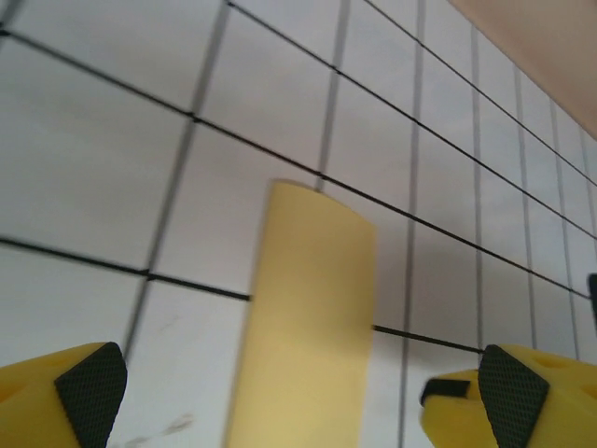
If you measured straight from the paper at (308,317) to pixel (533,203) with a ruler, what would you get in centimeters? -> ~37 cm
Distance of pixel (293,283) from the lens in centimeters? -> Looks like 24 cm.
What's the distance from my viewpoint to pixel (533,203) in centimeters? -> It's about 46 cm away.
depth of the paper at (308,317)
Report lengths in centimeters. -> Close to 24 cm.
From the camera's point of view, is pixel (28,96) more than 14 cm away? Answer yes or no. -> Yes
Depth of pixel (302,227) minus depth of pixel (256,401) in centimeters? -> Roughly 4 cm farther from the camera.
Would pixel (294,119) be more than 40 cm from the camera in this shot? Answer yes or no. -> No
